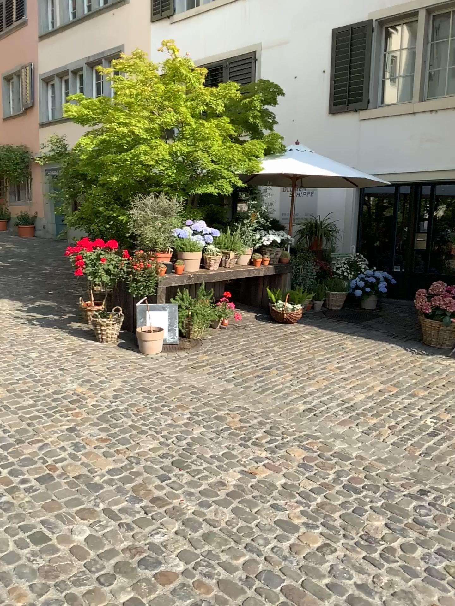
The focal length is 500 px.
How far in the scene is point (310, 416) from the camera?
3818 mm

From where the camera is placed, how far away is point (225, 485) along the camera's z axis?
2758mm

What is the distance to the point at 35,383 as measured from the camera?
409 cm

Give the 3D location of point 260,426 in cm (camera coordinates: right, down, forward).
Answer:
(23, 89, 358)

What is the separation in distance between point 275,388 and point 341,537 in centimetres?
208

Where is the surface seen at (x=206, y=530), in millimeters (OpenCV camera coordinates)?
(-104, 1071, 2357)

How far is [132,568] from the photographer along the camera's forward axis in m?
2.08

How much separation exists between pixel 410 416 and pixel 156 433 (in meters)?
2.00

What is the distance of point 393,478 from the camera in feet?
9.73

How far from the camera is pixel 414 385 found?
4.75 meters

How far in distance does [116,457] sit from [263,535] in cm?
105

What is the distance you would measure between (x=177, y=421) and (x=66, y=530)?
1327 millimetres

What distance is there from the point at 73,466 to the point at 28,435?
52 centimetres

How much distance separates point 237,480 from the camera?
2.81 m

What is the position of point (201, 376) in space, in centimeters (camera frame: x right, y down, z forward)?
(-25, 68, 458)

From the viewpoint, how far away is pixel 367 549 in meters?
2.30

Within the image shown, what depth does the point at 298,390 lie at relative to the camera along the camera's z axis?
4395 millimetres
